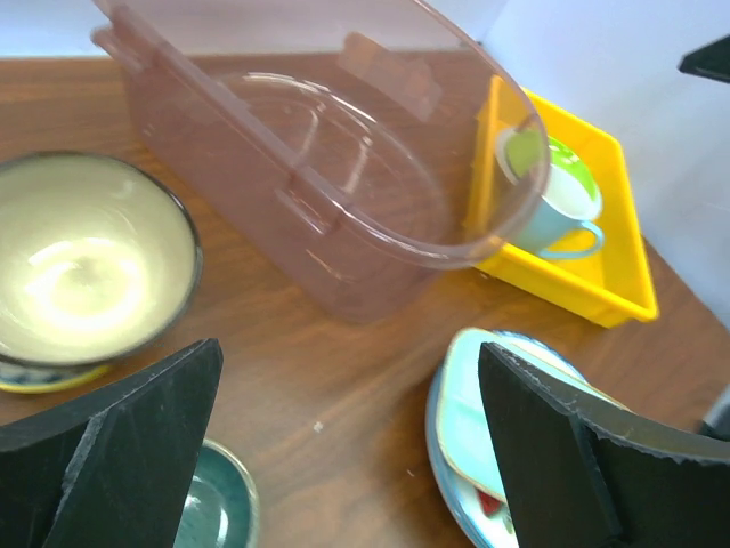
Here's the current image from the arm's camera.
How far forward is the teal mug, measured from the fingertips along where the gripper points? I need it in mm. 320
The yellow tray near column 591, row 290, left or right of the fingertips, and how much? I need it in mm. right 257
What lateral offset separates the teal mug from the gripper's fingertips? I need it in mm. right 239
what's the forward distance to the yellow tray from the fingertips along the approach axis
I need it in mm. 240
